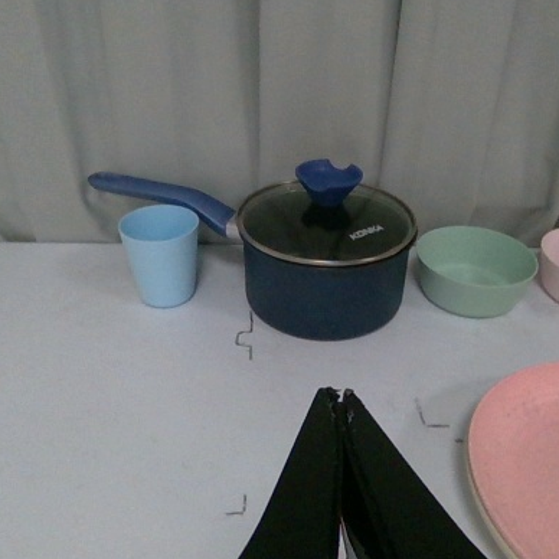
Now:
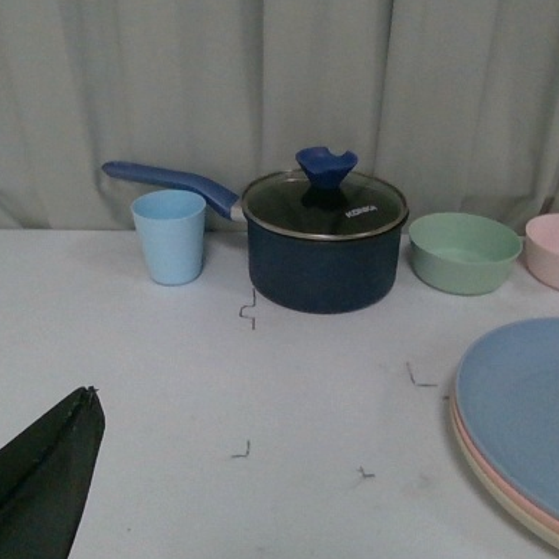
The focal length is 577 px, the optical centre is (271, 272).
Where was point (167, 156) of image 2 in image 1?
[158, 167]
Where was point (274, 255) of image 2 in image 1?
[273, 280]
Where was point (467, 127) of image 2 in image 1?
[480, 135]
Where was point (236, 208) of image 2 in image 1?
[232, 225]
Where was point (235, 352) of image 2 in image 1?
[231, 387]
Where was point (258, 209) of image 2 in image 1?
[255, 229]
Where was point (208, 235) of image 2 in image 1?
[201, 250]
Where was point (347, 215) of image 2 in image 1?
[352, 237]
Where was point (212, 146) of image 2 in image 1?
[205, 156]
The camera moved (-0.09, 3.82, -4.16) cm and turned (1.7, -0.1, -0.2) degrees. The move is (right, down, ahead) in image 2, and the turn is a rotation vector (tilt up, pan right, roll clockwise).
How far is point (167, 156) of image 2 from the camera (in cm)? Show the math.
In image 1: (158, 167)
Lens distortion: small
Corrected for the turn = (158, 167) rotated by (-1.7, 0.1, 0.2) degrees = (160, 184)
Shift in y = 184 - 156 = 28 px
Pixels from centre = 184 - 272 = -88 px
Depth = (focal length * move down - pixels from centre * move ahead) / shift = (577 * 3.82 - (-88) * (-4.16)) / 28 = (2204.14 - 366.08) / 28 = 1838.06 / 28 = 65.6 cm
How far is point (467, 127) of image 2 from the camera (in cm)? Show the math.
In image 1: (480, 135)
Lens distortion: small
Corrected for the turn = (480, 135) rotated by (-1.7, 0.1, 0.2) degrees = (480, 154)
Shift in y = 154 - 127 = 27 px
Pixels from centre = 154 - 272 = -118 px
Depth = (focal length * move down - pixels from centre * move ahead) / shift = (577 * 3.82 - (-118) * (-4.16)) / 27 = (2204.14 - 490.88) / 27 = 1713.26 / 27 = 63.5 cm
